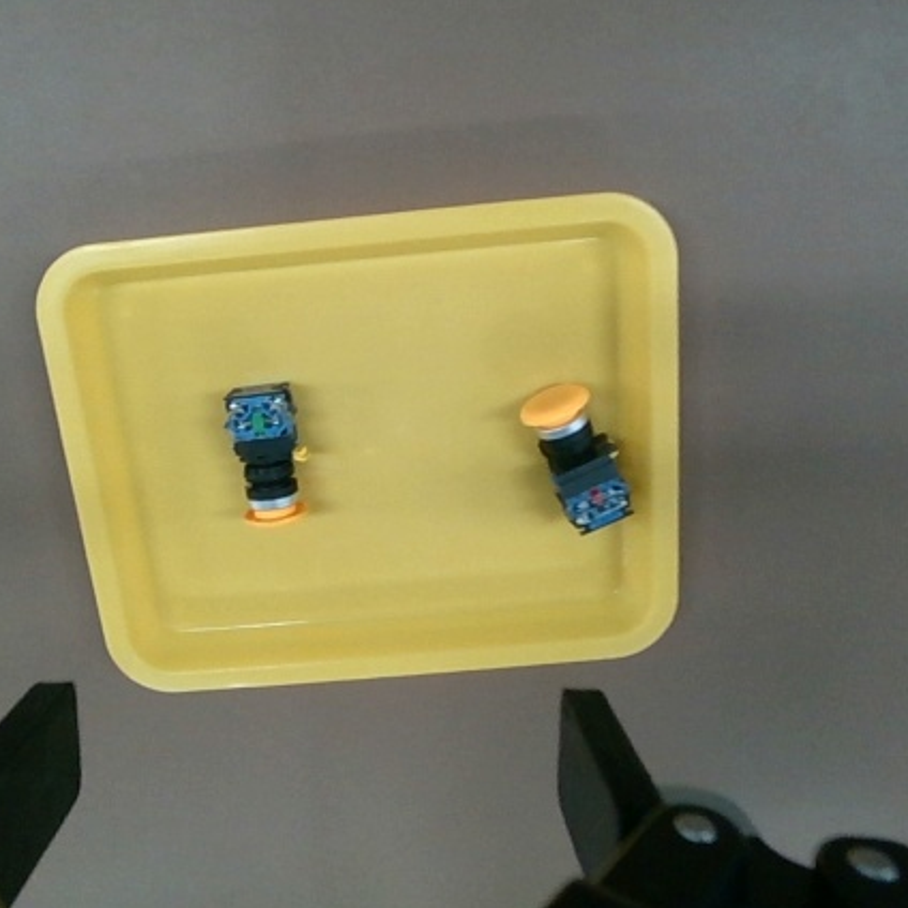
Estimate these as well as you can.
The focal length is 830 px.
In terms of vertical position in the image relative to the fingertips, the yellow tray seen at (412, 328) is further up.
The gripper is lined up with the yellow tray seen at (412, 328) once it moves 3.0 centimeters right and 6.9 centimeters up.
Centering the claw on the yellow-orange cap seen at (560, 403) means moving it 10.9 centimeters right and 2.9 centimeters up.
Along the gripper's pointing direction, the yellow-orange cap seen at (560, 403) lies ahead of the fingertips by 28.4 centimeters.
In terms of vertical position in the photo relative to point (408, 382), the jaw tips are further down.
